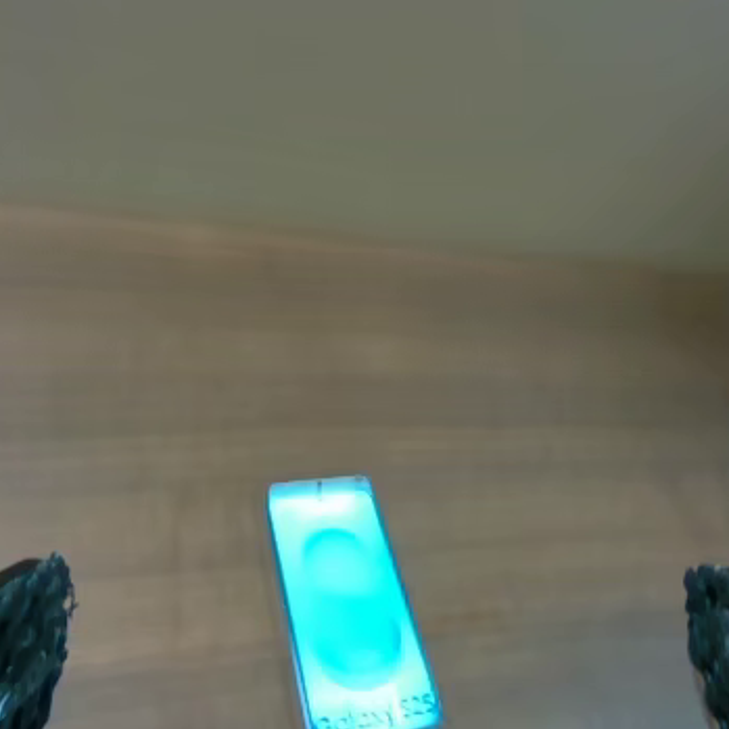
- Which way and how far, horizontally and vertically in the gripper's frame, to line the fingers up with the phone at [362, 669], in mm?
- The alignment correction needed for the phone at [362, 669] in the tool frame is 14 millimetres to the left and 227 millimetres down.
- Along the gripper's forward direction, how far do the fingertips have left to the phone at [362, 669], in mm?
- Projected onto the approach axis, the distance from the fingertips to the phone comes to 173 millimetres.
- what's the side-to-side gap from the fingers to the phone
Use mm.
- The sideways correction needed to align the end effector with the phone is 14 millimetres to the left.
